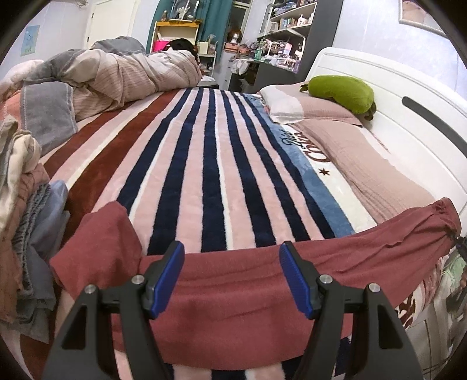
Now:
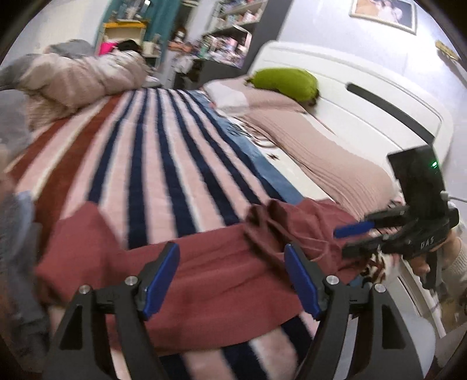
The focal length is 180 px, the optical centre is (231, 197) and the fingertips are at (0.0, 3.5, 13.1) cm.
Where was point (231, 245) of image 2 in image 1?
[256, 268]
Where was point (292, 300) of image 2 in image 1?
[304, 338]
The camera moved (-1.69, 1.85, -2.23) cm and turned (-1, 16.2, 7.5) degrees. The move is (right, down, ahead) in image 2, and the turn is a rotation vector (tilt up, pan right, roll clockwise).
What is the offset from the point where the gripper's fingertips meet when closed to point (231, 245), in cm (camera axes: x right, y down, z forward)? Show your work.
In image 1: (256, 268)
Lens distortion: too large to triangulate
Depth by eye ≈ 22.4 cm
Right of the camera ≈ -0.1 cm
Down from the camera ≈ 6.2 cm
Offset = (right, down, depth) - fingertips = (-0.1, 6.2, 22.4) - (0.0, 3.5, 13.1) = (-0.1, 2.7, 9.3) cm
If I closed now, would that point be between the fingertips? no
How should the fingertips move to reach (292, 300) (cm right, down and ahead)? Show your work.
In image 1: (304, 338)
Lens distortion: too large to triangulate
Depth by eye ≈ 17.9 cm
Right of the camera ≈ 7.3 cm
Down from the camera ≈ 12.3 cm
Offset = (right, down, depth) - fingertips = (7.3, 12.3, 17.9) - (0.0, 3.5, 13.1) = (7.3, 8.8, 4.8) cm
If I closed now, would that point be between the fingertips? no
